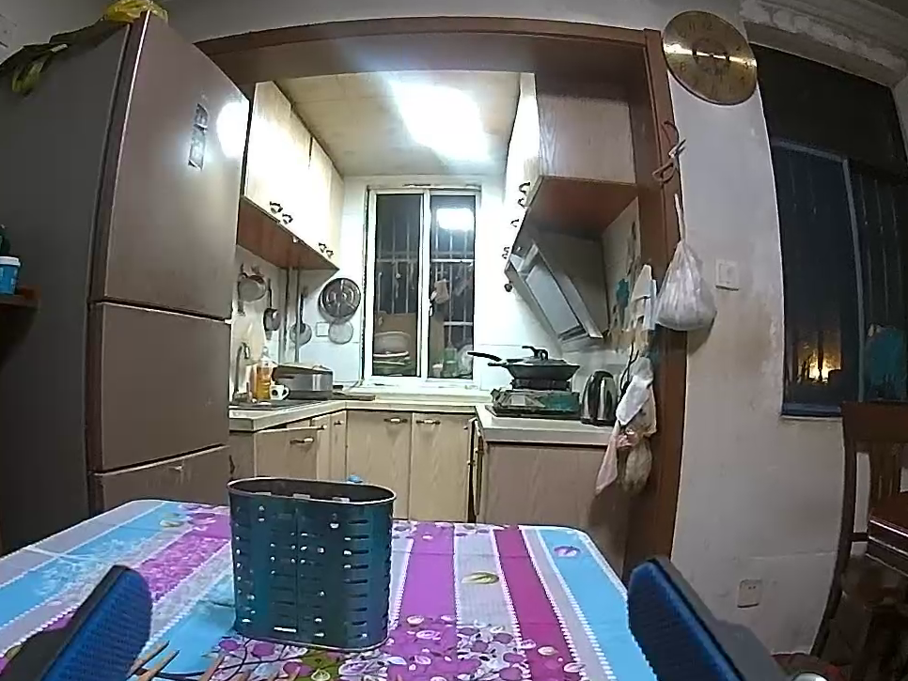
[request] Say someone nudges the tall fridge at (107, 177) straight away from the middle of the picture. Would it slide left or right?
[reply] left
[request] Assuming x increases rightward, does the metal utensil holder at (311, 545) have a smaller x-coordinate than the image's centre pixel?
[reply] yes
